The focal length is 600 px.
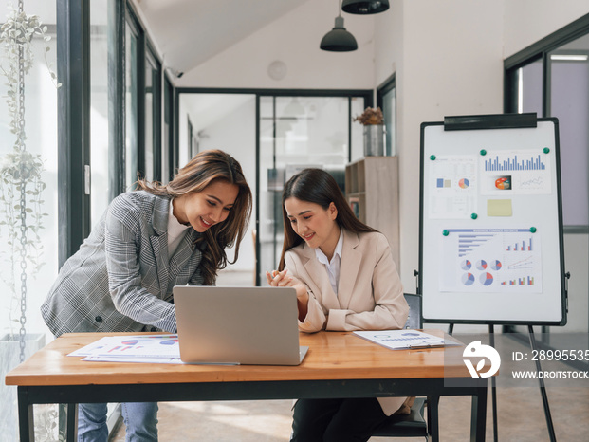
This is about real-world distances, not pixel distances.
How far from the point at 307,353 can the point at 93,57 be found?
1.91 m

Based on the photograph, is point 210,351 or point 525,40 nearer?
point 210,351

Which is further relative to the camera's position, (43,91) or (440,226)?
(440,226)

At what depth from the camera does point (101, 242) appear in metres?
2.01

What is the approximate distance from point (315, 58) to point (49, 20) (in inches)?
204

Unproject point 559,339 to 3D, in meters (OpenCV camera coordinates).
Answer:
(2.08, 0.93, 4.74)

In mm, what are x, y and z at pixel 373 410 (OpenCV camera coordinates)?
(249, 598, 1909)

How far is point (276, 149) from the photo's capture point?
7.37m

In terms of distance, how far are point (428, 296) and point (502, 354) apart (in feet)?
8.27

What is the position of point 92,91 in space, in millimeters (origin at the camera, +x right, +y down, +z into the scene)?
(-941, -603, 2812)

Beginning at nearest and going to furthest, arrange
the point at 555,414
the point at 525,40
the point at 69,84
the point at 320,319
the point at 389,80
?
1. the point at 320,319
2. the point at 69,84
3. the point at 555,414
4. the point at 525,40
5. the point at 389,80

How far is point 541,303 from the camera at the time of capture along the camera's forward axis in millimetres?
2694

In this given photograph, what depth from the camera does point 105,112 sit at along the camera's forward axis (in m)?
3.16

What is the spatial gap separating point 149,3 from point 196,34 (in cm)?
142

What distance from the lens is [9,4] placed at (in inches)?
76.9

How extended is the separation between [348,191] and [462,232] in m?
3.98

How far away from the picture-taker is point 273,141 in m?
7.37

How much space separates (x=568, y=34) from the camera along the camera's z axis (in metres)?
4.47

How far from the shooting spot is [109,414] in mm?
3157

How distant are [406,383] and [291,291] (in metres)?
0.38

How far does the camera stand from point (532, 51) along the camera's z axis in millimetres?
5056

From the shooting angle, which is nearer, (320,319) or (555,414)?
(320,319)

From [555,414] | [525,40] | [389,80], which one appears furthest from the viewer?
[389,80]
